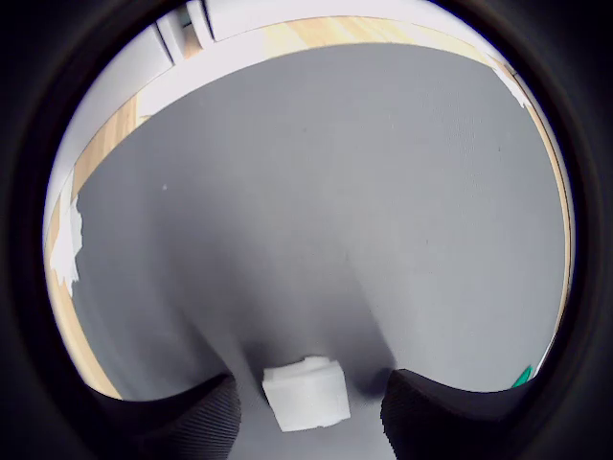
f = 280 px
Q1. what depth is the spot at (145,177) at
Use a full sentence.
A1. The spot at (145,177) sits 3.0 inches from the camera.

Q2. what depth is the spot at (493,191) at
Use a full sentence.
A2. The spot at (493,191) sits 3.4 inches from the camera.

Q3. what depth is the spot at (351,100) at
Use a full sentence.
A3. The spot at (351,100) sits 3.2 inches from the camera.

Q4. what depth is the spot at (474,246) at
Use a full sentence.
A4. The spot at (474,246) sits 3.3 inches from the camera.

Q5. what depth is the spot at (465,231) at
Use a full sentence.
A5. The spot at (465,231) sits 3.3 inches from the camera.

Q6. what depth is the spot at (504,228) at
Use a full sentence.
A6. The spot at (504,228) sits 3.4 inches from the camera.

